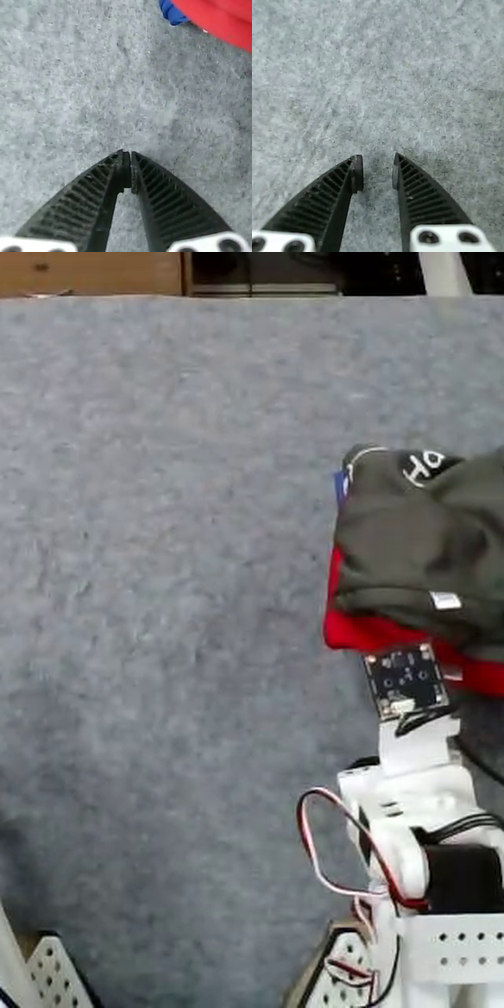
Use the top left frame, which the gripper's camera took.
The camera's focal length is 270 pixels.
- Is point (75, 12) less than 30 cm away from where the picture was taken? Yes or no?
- Yes
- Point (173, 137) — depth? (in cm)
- 16.7 cm
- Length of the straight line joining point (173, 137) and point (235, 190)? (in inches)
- 2.0 in
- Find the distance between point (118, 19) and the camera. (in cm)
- 17.0 cm
